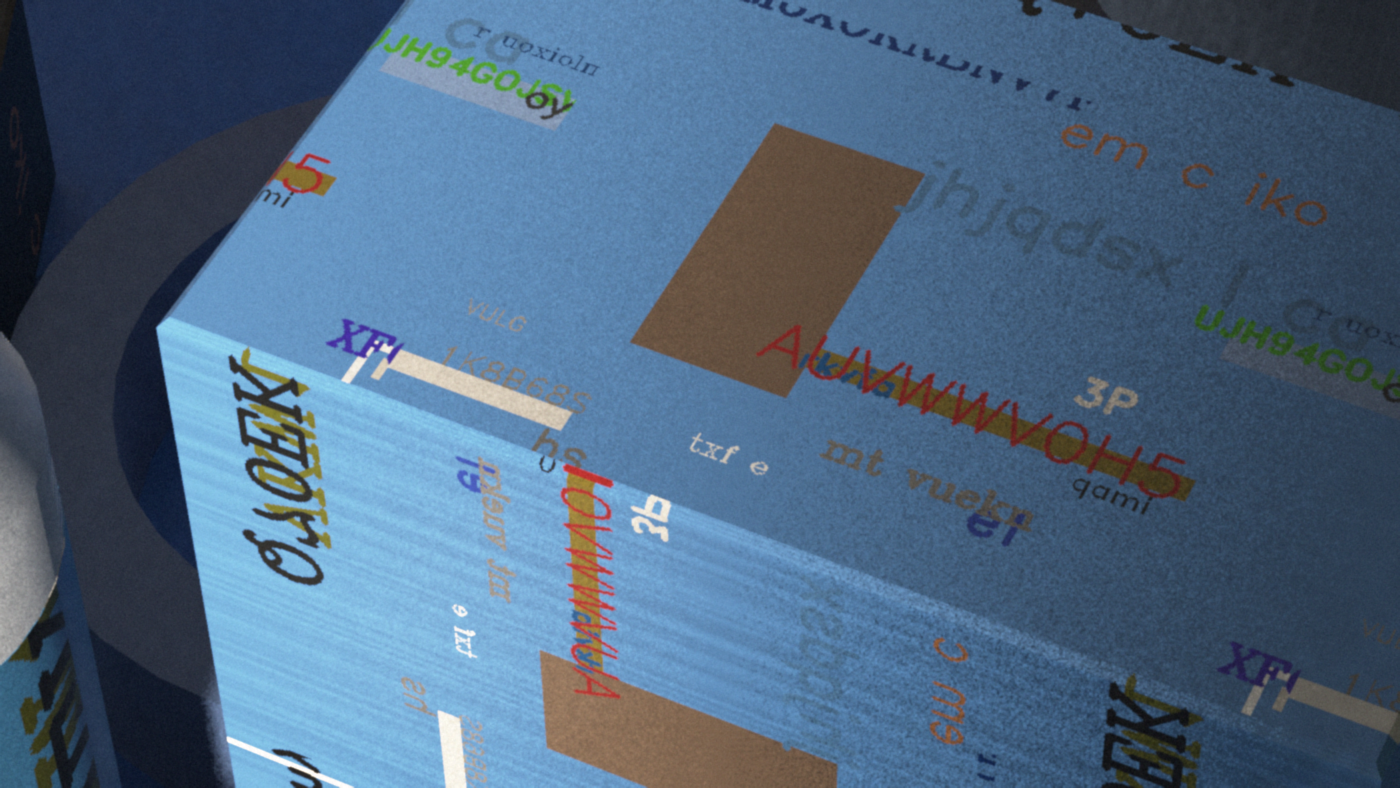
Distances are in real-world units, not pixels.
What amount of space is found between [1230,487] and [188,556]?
23.6 cm

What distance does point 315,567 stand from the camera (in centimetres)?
33.6

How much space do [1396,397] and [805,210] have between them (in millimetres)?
49

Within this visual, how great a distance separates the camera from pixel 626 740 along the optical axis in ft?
1.092

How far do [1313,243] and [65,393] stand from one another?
221mm

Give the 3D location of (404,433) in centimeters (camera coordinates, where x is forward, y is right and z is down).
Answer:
(31.6, -2.2, 0.3)

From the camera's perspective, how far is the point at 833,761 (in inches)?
12.65

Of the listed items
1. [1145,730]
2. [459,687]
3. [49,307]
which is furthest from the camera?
[49,307]

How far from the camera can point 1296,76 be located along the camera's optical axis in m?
0.523

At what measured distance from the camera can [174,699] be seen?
0.479 m

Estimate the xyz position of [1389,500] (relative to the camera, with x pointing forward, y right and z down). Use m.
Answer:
(0.307, 0.051, 0.008)

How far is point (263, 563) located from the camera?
33.9cm

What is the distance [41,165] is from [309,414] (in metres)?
0.241

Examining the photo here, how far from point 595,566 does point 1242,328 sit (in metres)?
0.053

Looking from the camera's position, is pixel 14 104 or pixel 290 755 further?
pixel 14 104

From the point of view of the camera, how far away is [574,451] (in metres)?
0.311

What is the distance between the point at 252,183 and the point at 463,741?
196mm

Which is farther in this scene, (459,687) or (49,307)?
(49,307)

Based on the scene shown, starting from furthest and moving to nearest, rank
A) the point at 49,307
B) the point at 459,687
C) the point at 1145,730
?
the point at 49,307
the point at 459,687
the point at 1145,730

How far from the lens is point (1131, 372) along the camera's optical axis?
31.6cm

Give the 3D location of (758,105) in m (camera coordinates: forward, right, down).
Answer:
(0.335, 0.005, -0.023)

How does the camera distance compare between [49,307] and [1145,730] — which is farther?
[49,307]

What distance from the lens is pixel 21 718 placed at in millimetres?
408
